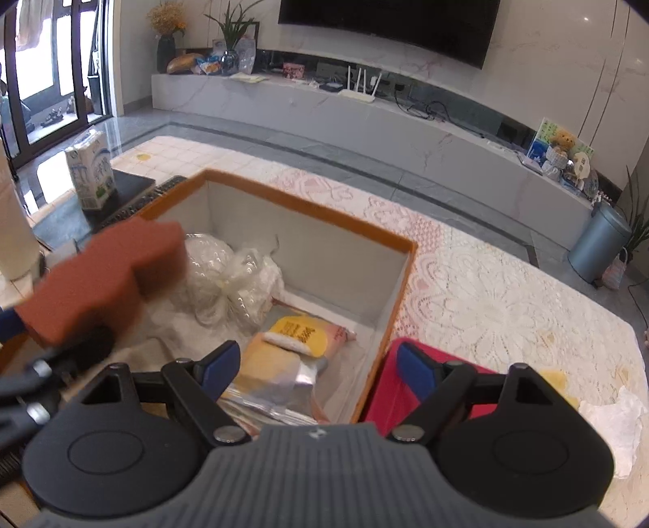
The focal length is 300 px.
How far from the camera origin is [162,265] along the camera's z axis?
0.128 m

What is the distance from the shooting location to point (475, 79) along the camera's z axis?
1.210 m

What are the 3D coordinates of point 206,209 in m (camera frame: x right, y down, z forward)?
(-0.111, -0.062, 0.279)

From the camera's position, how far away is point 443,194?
4.607ft

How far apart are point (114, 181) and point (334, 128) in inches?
53.31

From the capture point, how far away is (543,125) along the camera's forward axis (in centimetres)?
116.0

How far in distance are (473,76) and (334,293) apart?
1.612 meters

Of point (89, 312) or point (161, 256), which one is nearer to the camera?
point (89, 312)

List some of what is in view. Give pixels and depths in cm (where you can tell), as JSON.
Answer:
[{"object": "lace tablecloth", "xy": [487, 293]}, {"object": "box", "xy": [308, 211], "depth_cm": 23.7}, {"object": "clear plastic bag", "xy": [227, 276]}]

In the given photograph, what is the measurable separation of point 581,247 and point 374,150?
1.241 meters

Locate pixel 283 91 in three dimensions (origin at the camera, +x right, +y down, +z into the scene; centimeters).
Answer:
(-20.5, -101.6, 147.6)

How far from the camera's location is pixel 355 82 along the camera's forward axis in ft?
4.775

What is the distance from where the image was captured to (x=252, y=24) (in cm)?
141.7

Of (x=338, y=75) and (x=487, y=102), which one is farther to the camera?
(x=338, y=75)

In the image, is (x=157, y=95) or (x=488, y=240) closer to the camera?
(x=488, y=240)

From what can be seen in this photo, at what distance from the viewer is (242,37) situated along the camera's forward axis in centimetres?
148.1

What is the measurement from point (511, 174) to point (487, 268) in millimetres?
1202

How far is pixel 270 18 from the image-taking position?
4.516 ft
